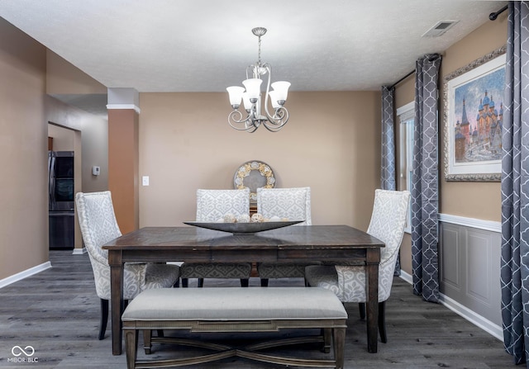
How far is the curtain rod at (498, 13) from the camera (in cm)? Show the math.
Edges: (488, 18), (508, 8)
True span ~ 15.6 cm
Span in the image = sqrt((508 - 488)**2 + (18 - 8)**2) = 22 px
Focal length ~ 340 px
Depth = focal length * true span / span in the image = 340 * 15.6 / 22 = 241.1 cm
